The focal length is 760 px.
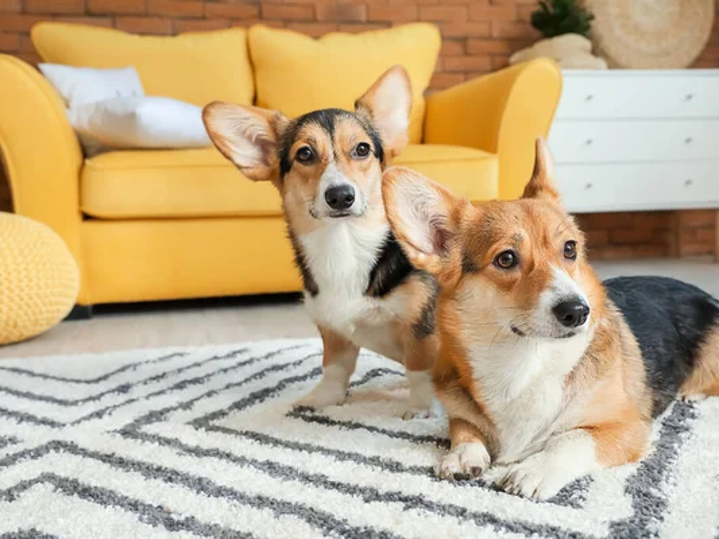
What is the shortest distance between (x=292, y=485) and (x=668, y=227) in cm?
415

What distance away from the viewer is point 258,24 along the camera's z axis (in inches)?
150

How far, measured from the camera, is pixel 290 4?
13.7 ft

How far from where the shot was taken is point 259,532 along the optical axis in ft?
3.22

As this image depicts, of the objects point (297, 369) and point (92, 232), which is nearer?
point (297, 369)

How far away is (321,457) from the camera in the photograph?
127 cm

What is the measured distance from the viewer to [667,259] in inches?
178

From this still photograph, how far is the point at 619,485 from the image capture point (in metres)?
1.10

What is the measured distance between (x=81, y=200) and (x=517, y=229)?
2.08 metres

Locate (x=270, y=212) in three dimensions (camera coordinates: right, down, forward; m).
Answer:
(-0.34, -0.22, 2.94)

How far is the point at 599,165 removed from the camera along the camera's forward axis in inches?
155

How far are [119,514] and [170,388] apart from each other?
0.75 meters

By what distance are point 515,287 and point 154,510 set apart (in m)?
0.61

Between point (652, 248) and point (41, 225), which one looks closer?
point (41, 225)

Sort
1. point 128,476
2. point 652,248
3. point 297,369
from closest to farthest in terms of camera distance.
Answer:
point 128,476 < point 297,369 < point 652,248

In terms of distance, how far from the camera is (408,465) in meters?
1.22

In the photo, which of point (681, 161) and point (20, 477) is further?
point (681, 161)

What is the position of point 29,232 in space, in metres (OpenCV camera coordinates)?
(-1.03, -0.12, 2.40)

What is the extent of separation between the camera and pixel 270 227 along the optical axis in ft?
9.72

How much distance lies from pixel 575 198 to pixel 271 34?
1745mm

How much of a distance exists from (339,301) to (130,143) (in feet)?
5.54

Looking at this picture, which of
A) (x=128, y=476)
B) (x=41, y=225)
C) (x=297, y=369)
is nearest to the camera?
(x=128, y=476)

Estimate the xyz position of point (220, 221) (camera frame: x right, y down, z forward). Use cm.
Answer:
(-53, -18, 293)
